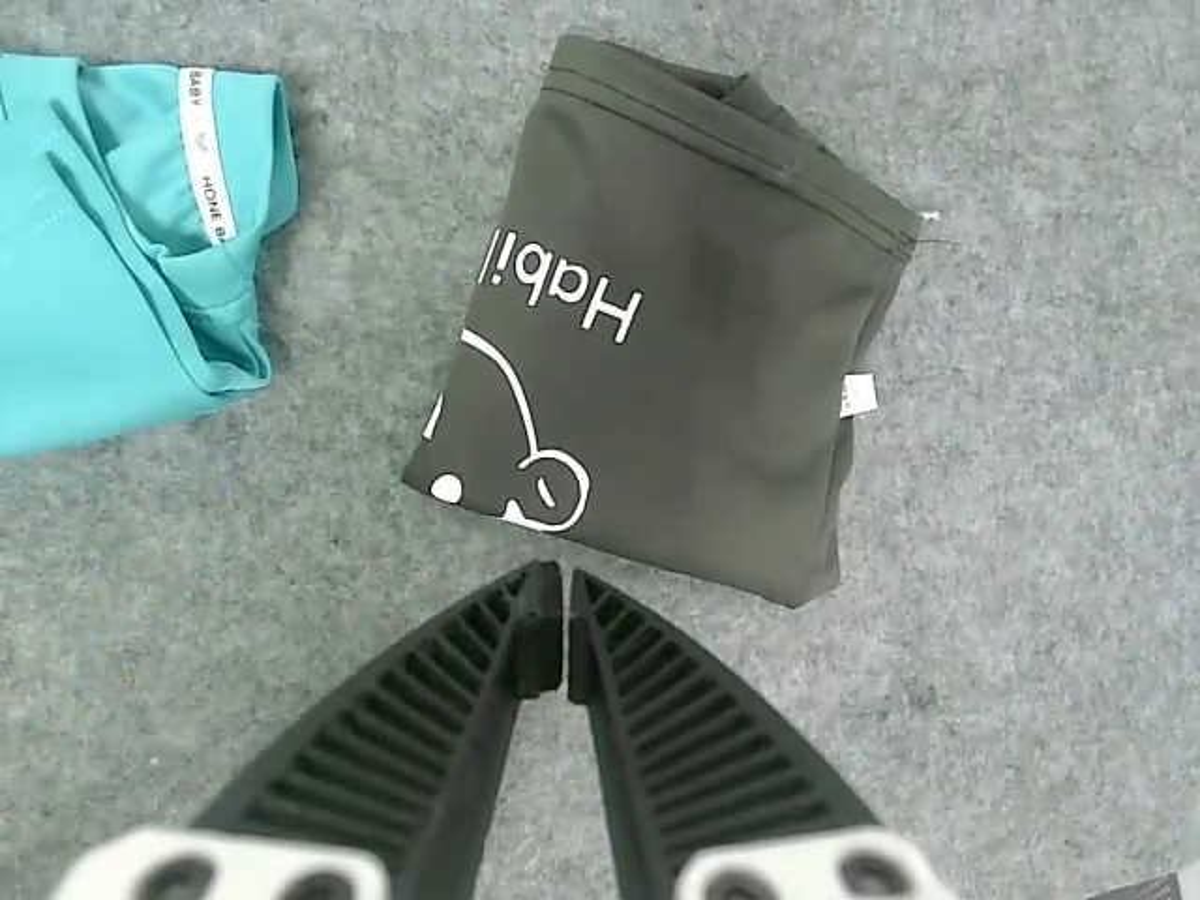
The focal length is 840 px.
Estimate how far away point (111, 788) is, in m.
0.265
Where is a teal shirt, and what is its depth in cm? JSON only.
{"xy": [135, 229], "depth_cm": 24.9}
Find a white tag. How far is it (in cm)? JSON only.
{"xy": [197, 120], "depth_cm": 25.9}
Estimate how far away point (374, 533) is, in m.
0.288
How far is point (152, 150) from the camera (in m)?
0.257
